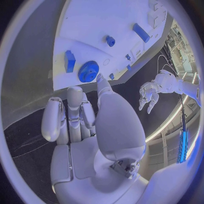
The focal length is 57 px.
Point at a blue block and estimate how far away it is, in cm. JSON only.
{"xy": [69, 61], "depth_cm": 6.7}
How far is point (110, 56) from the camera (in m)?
0.144
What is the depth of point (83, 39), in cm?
6.5
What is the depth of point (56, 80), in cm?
10.4
